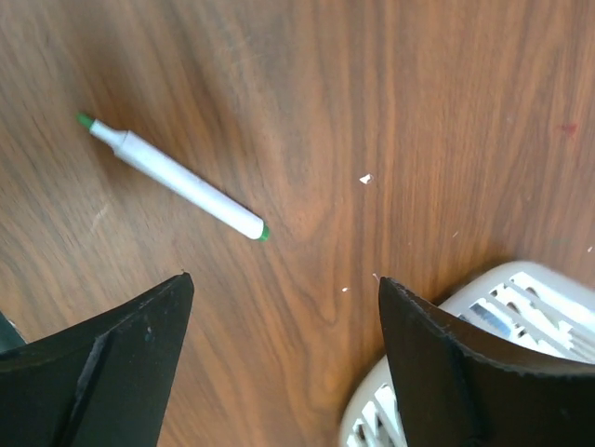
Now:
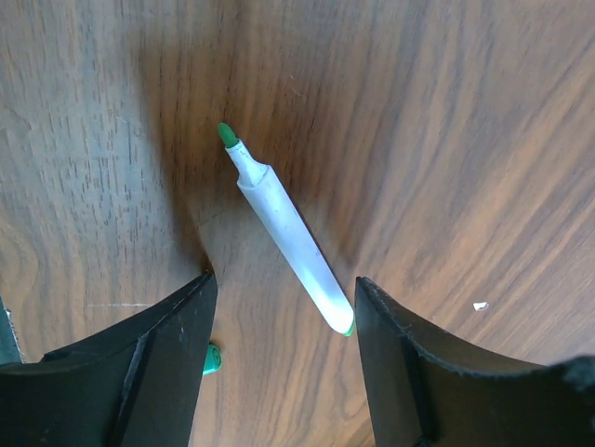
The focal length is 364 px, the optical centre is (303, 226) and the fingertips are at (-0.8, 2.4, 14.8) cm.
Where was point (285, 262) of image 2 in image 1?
[186, 200]
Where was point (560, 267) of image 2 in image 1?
[406, 122]
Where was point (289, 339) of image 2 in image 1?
[233, 266]
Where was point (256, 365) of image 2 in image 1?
[222, 300]
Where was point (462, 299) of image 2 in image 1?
[347, 179]
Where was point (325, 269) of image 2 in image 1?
[218, 194]
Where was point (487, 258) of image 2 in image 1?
[340, 137]
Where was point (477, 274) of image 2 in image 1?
[343, 153]
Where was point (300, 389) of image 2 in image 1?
[273, 310]
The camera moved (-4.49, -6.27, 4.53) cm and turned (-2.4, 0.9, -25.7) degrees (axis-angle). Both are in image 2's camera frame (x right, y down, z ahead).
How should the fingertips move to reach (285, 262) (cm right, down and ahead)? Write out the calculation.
Same point in image 1: (186, 200)
Lens distortion: small
Without the rotation = (186, 200) rotated by (2.4, -0.9, 25.7) degrees = (206, 135)
Shift in y = 135 - 262 = -127 px
Pixels from centre = 135 - 226 = -91 px
Depth = (focal length * move down - pixels from centre * move ahead) / shift = (364 * (-6.27) - (-91) * 4.53) / (-127) = (-2282.28 - (-412.23)) / (-127) = -1870.05 / (-127) = 14.7 cm
Right of the camera = (x - centre x) * depth / focal length = (285 - 303) * 14.7 / 364 = -0.7 cm
Down from the camera = (y - centre y) * depth / focal length = (262 - 226) * 14.7 / 364 = 1.5 cm
Offset = (right, down, depth) - fingertips = (-0.7, 1.5, 14.7) - (-0.8, 2.4, 14.8) = (0.1, -0.9, -0.1) cm
Between the fingers? maybe
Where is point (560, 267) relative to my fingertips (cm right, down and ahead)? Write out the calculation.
Same point in image 1: (406, 122)
Lens distortion: small
Without the rotation = (406, 122) rotated by (2.4, -0.9, 25.7) degrees = (439, 161)
Shift in x = 439 - 560 = -121 px
Pixels from centre = 439 - 303 = 136 px
Depth = (focal length * move right - pixels from centre * move ahead) / shift = (364 * (-4.49) - 136 * 4.53) / (-121) = (-1634.36 - 616.08) / (-121) = -2250.44 / (-121) = 18.6 cm
Right of the camera ≈ 13.3 cm
Down from the camera ≈ 2.1 cm
Offset = (right, down, depth) - fingertips = (13.3, 2.1, 18.6) - (-0.8, 2.4, 14.8) = (14.1, -0.3, 3.8) cm
Between the fingers? no
